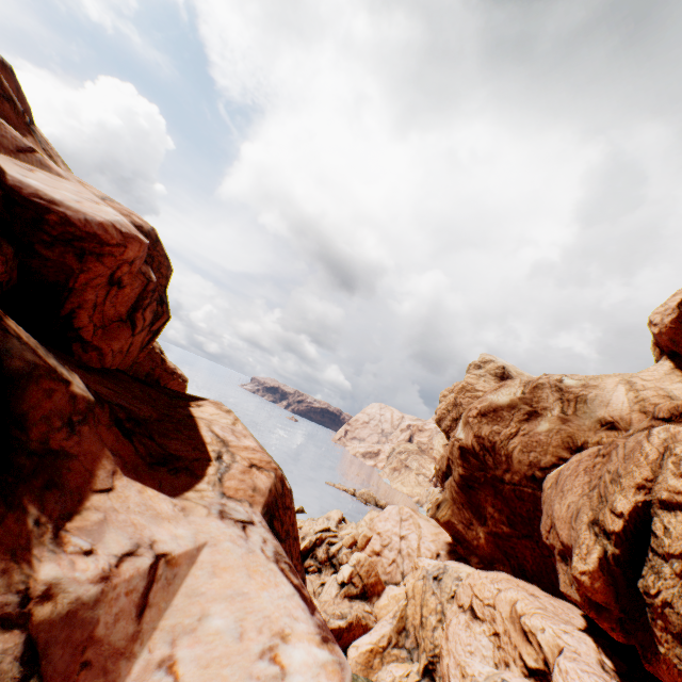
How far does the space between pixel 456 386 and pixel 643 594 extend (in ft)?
211

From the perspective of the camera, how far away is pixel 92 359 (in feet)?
42.9

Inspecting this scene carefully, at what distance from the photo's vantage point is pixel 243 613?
7.82 m

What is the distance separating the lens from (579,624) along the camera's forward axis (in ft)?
59.6

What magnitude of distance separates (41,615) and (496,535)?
2749 cm

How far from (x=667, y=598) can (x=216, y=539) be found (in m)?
14.1

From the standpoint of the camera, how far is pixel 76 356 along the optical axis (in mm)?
12609

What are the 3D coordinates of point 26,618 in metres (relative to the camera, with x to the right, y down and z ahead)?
(-4.74, 4.18, 5.13)

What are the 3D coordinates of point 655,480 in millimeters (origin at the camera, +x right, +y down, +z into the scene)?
(10973, 4846, 11883)

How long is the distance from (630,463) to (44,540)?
58.2 ft

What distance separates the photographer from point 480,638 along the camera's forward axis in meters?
19.9

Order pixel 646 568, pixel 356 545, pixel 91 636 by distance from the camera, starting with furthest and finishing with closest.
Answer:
pixel 356 545
pixel 646 568
pixel 91 636

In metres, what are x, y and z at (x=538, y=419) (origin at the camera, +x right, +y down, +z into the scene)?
(13.35, 5.29, 23.03)

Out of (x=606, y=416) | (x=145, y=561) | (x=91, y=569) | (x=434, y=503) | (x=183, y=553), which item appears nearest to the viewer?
(x=91, y=569)

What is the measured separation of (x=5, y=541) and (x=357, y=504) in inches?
3043

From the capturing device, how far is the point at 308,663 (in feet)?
24.4

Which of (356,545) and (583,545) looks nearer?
(583,545)

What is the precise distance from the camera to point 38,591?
18.1 feet

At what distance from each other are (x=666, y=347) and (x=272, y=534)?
23234 millimetres

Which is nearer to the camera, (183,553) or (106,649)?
(106,649)

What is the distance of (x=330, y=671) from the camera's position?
25.0 ft

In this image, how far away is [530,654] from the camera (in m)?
16.8

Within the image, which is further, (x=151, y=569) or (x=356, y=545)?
(x=356, y=545)
